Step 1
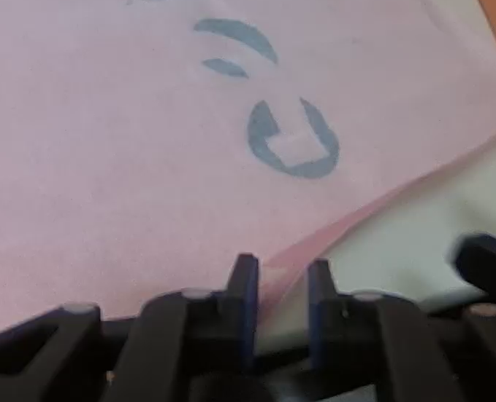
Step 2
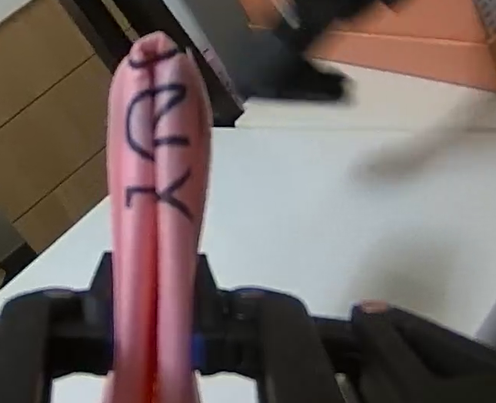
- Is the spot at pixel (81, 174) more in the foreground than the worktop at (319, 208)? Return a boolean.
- false
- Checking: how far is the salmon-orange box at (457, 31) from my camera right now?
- 311 mm
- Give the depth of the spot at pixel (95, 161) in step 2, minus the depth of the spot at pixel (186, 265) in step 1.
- 801 mm
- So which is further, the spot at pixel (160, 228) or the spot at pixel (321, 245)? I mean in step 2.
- the spot at pixel (321, 245)
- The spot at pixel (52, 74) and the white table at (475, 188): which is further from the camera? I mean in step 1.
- the white table at (475, 188)
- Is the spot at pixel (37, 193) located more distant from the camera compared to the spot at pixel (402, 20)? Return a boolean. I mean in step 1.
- false
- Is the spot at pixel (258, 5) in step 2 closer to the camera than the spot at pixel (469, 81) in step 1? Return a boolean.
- false
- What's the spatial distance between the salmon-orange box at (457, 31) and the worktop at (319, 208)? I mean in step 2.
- 134 mm
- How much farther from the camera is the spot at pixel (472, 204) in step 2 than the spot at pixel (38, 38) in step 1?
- 46 mm
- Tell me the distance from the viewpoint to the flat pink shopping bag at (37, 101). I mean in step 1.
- 202 mm
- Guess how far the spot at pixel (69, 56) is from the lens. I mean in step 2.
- 924 mm
